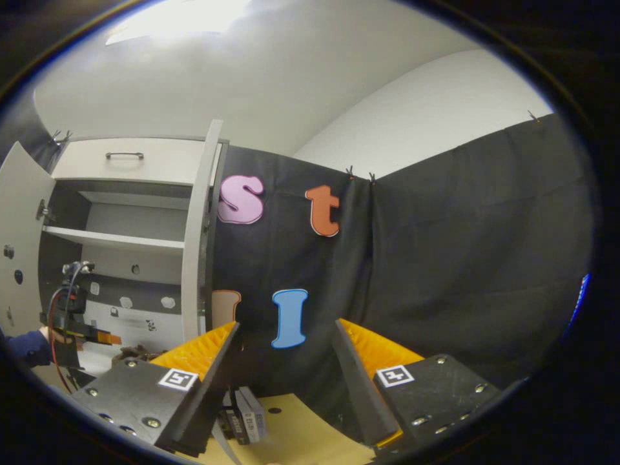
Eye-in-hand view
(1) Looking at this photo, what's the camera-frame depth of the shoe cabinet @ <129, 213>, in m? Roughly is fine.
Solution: 0.52
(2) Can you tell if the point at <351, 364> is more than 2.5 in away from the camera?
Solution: yes
